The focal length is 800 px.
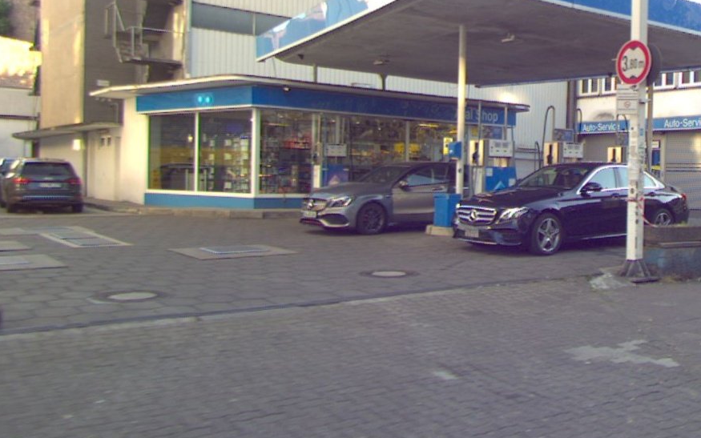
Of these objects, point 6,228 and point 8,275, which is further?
point 6,228

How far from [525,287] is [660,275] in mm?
2252

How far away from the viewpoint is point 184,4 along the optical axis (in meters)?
27.4

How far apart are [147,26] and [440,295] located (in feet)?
75.3

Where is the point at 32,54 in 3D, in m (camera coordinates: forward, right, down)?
(40.07, -14.43, -7.41)

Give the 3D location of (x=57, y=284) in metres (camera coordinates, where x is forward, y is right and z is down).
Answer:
(9.50, -3.13, 0.68)

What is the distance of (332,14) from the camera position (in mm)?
16279

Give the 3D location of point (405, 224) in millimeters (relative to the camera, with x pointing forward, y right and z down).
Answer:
(17440, 1232, 116)

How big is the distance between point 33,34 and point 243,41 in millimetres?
15994

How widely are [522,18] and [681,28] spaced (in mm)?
3511

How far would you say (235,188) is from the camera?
22.1m

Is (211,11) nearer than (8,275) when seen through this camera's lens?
No

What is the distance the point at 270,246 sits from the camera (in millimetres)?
13497

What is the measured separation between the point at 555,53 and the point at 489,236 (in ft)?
26.6

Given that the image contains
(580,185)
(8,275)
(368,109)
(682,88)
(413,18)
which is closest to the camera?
(8,275)

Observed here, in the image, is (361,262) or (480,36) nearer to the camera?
(361,262)

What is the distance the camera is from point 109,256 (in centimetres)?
1218

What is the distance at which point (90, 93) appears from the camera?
85.1ft

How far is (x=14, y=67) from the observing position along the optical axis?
227ft

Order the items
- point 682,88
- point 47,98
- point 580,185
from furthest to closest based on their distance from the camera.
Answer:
point 47,98
point 682,88
point 580,185

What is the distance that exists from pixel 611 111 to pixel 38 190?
23.6 metres

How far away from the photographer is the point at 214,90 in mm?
21795

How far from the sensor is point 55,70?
35.0 meters
